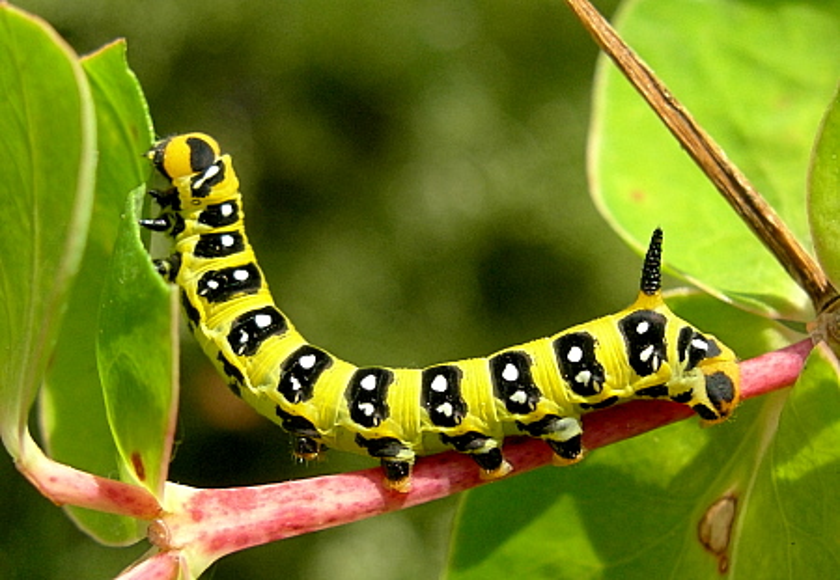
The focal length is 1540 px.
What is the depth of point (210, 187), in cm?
14.6
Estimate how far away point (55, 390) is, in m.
0.135
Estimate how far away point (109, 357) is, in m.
0.115
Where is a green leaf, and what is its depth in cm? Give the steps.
Pixel: (79, 331)
Edge pixels: (79, 524), (120, 43)
Size in the image = √((120 - 79)² + (524 - 43)²) = 483 px
Real size ≈ 4.1 cm
Depth = focal length × real size / size in the image = 1540 × 4.1 / 483 = 13.1 cm
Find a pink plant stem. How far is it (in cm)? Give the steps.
Pixel: (435, 480)
Edge pixels: (155, 541), (799, 368)
Size in the image = √((799 - 155)² + (541 - 368)²) = 667 px
Real size ≈ 5.0 cm
Depth = focal length × real size / size in the image = 1540 × 5.0 / 667 = 11.5 cm
